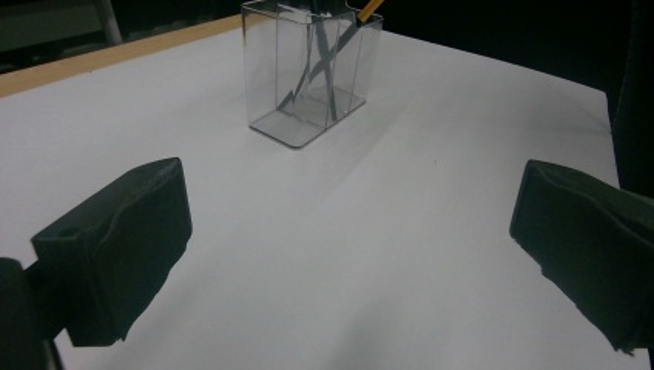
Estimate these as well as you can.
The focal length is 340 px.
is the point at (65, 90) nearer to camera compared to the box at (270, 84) No
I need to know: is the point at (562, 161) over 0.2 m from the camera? Yes
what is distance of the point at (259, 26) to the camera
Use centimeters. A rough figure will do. About 23 cm
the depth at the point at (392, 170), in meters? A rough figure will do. About 0.27 m
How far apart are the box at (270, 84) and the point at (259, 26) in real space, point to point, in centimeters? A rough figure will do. About 4 cm
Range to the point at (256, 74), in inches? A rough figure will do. About 10 in
